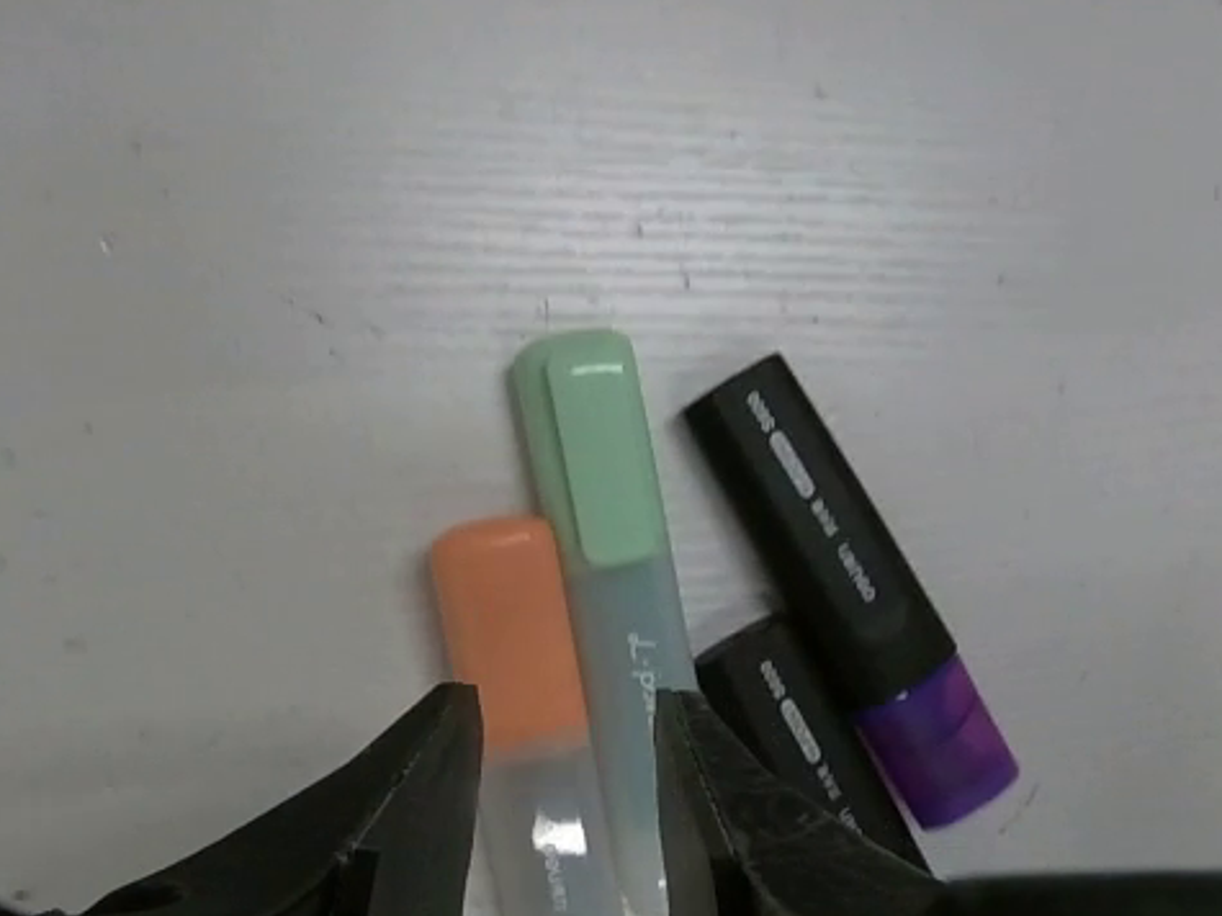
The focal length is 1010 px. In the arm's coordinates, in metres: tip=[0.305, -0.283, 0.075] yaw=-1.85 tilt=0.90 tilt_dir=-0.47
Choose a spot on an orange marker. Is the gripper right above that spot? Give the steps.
Orange marker: pixel (508, 634)
Spot straight below the gripper: (521, 678)
Gap right in the picture ≈ -0.002 m
Gap up in the picture ≈ 0.009 m
Picture right, in the arm's axes = (cos(yaw), sin(yaw)) = (cos(-1.85), sin(-1.85)) = (-0.276, -0.961)
Picture up, in the arm's axes = (-sin(yaw), cos(yaw)) = (0.961, -0.276)
Move = gap right · picture right + gap up · picture up = -0.002 · (-0.276, -0.961) + 0.009 · (0.961, -0.276) = (0.009, -0.001) m
Target = tip + move = (0.305, -0.283) + (0.009, -0.001) = (0.314, -0.284) m
Distance to move = √(0.009² + (-0.001)²) = 0.009 m
Lined up (within 0.02 m)? 0.009 < 0.02, so yes
